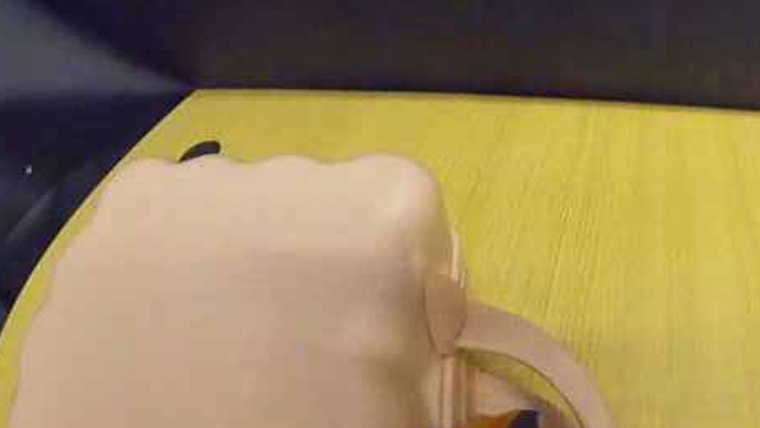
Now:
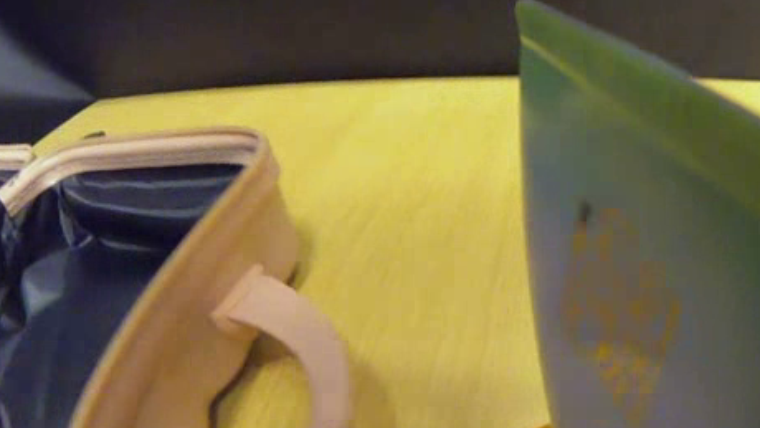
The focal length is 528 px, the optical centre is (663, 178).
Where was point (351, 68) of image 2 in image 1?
[496, 92]
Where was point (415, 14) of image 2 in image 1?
[567, 51]
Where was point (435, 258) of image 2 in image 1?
[632, 325]
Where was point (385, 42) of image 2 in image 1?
[534, 72]
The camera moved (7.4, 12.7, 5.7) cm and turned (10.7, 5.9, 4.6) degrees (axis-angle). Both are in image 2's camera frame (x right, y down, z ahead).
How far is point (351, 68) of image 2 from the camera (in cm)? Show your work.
In image 1: (496, 92)
Lens distortion: too large to triangulate
Depth by eye ≈ 42.2 cm
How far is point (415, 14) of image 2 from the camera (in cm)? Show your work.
In image 1: (567, 51)
Lens distortion: too large to triangulate
Depth by eye ≈ 40.0 cm
